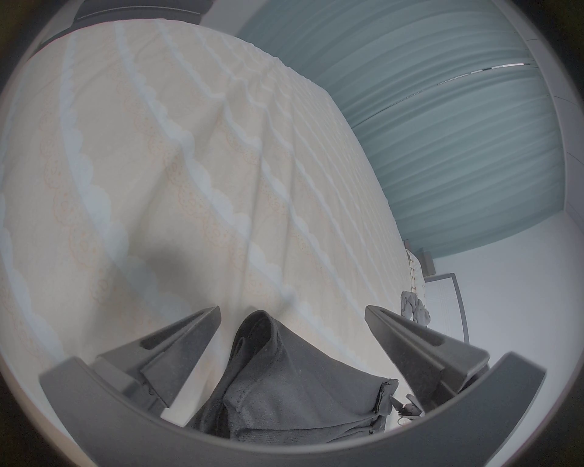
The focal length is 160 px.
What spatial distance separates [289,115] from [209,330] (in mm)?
341

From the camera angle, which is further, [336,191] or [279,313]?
[336,191]

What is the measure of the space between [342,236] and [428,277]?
1807 millimetres

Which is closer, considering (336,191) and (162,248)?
(162,248)

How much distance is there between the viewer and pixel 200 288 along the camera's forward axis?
9.3 cm

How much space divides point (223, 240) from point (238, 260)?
2.0 centimetres

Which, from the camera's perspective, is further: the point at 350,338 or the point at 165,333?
the point at 350,338

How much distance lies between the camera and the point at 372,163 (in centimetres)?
121.3

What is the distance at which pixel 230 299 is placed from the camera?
105 mm

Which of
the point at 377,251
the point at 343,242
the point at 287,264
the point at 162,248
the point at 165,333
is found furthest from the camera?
the point at 377,251

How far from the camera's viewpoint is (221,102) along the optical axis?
0.139 metres

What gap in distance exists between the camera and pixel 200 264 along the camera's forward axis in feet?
0.318

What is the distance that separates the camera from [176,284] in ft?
0.270

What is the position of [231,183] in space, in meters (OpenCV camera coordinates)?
(-0.053, -0.045, 0.130)

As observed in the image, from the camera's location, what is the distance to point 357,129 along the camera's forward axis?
1106 mm

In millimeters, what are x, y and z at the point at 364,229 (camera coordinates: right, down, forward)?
(185, -12, 378)

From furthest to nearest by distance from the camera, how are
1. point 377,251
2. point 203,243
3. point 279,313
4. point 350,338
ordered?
point 377,251
point 350,338
point 279,313
point 203,243

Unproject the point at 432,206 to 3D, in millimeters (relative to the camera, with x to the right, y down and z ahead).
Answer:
(1334, -264, 1160)

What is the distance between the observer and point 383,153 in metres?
1.126

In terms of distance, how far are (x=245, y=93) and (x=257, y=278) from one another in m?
0.255

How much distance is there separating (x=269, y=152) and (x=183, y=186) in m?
0.117

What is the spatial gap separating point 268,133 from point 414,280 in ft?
4.757

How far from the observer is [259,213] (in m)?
0.147
